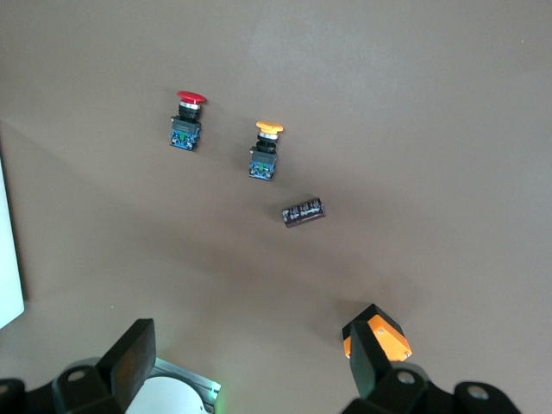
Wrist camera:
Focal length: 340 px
What lateral offset separates the red button located at (188, 97) from the gripper's fingertips? (in centimetres) Tell me briefly. -> Approximately 10.9 centimetres to the left.
What's the remaining forward stroke to the red button located at (188, 97)? (in centimetres) Tell me briefly. -> The red button located at (188, 97): 31.5 centimetres.
